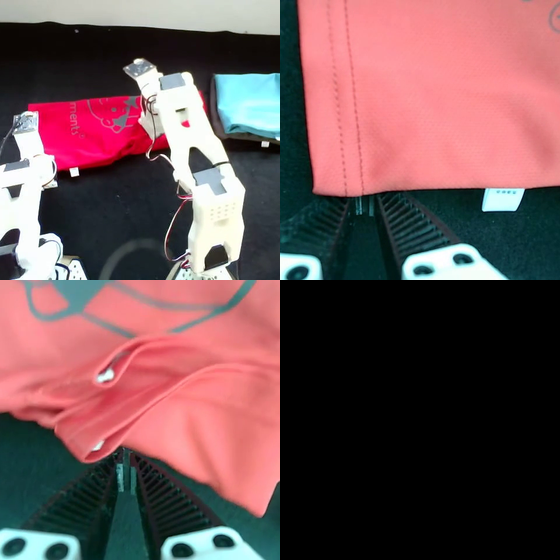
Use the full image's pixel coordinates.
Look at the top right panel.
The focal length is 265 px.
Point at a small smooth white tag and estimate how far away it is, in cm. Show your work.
Location: (503, 199)
Endpoints: (482, 200), (521, 200)
Size in pixels = 521 - 482 = 39 px
Real size ~ 1.7 cm
Depth = focal length * real size / size in pixels = 265 * 1.7 / 39 = 11.6 cm
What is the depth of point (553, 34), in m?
0.112
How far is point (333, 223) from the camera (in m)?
0.090
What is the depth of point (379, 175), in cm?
10.5
